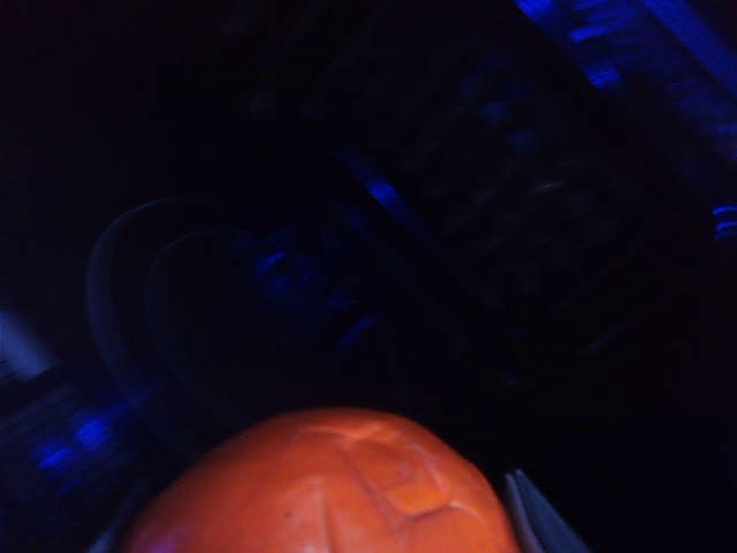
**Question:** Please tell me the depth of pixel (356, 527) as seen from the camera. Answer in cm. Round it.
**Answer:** 7 cm

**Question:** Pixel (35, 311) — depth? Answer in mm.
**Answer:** 147 mm

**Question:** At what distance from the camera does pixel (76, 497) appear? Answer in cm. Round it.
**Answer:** 12 cm

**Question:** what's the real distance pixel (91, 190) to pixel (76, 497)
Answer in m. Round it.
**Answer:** 0.11 m

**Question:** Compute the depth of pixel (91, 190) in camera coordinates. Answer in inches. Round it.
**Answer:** 8 in

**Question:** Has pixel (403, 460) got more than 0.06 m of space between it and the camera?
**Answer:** yes

